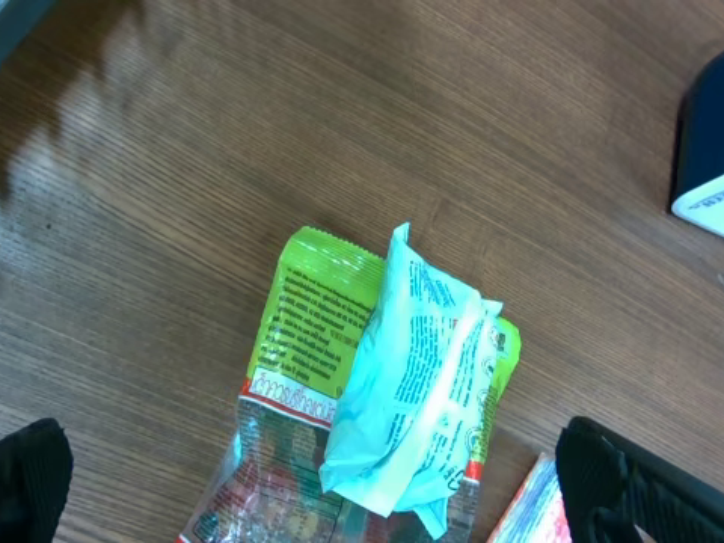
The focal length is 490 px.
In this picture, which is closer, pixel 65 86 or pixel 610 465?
pixel 610 465

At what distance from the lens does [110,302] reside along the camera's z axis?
21.3 cm

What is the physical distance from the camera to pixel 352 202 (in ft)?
0.873

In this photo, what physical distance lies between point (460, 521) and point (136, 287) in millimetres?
184

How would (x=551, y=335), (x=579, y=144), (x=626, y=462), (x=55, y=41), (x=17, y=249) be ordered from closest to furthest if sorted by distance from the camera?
1. (x=626, y=462)
2. (x=17, y=249)
3. (x=55, y=41)
4. (x=551, y=335)
5. (x=579, y=144)

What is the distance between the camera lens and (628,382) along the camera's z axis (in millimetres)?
310

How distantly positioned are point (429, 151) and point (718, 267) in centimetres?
22.7

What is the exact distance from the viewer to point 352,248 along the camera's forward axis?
24.4 cm

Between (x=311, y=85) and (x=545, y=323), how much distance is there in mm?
192

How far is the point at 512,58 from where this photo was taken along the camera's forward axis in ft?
1.071

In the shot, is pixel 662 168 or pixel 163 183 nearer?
pixel 163 183

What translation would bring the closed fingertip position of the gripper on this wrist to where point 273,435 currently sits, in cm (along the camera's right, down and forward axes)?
(-2.8, 3.6, 11.3)

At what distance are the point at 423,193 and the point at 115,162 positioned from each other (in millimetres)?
163

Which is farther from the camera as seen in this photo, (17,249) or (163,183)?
(163,183)

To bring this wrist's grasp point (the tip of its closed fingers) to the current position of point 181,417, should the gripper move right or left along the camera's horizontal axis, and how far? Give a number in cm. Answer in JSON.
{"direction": "left", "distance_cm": 7.2}

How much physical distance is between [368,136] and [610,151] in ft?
0.568

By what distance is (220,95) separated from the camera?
9.84 inches

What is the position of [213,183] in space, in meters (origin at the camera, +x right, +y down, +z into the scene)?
(-0.075, -0.044, 0.240)

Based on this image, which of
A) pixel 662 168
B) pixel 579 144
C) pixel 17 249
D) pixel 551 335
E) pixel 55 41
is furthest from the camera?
pixel 662 168

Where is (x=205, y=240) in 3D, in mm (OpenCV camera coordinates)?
(-76, -15, 233)

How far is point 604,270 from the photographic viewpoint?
32.0 centimetres

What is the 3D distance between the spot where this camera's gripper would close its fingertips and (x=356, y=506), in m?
0.131

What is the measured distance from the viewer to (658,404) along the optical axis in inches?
12.42

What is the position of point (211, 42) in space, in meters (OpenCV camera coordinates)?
(-0.080, -0.122, 0.254)

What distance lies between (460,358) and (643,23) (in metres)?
0.318

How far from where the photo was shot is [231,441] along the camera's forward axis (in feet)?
0.726

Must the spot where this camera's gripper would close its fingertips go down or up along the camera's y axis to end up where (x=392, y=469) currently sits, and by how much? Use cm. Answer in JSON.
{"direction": "down", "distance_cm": 4.3}
